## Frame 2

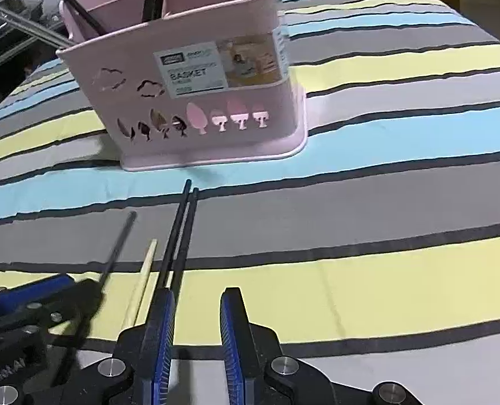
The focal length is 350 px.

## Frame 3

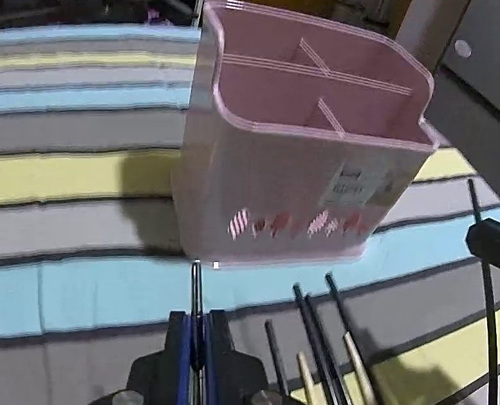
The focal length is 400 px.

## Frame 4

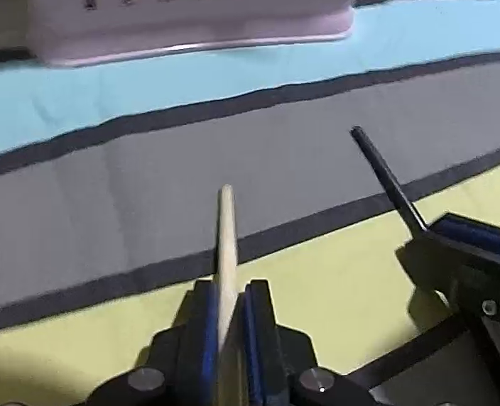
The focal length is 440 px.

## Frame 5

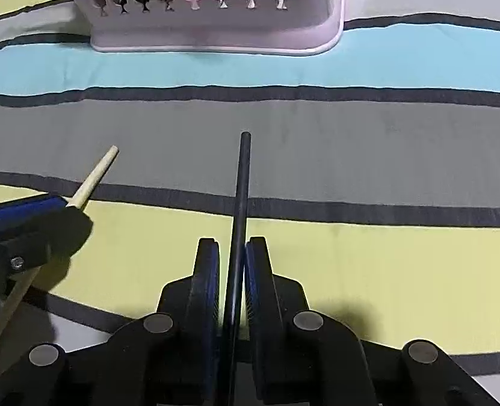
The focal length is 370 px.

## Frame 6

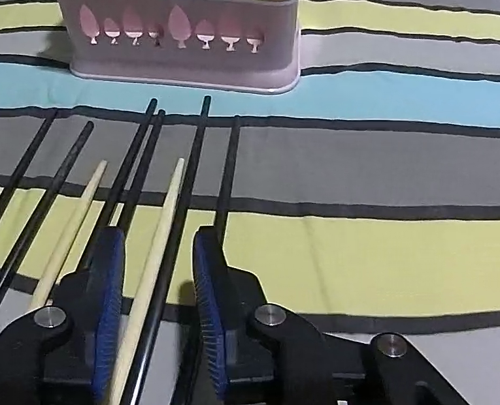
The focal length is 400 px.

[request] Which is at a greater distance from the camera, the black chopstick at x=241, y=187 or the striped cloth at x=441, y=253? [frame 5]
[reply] black chopstick
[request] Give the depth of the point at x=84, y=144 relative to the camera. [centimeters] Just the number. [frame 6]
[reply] 19.2
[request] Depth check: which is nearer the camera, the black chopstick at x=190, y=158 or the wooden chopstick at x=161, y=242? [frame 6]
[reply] wooden chopstick
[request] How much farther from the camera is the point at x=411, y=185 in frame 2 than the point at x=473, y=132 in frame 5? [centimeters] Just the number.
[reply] 6.5
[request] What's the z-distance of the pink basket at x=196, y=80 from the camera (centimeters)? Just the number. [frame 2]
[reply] 20.1
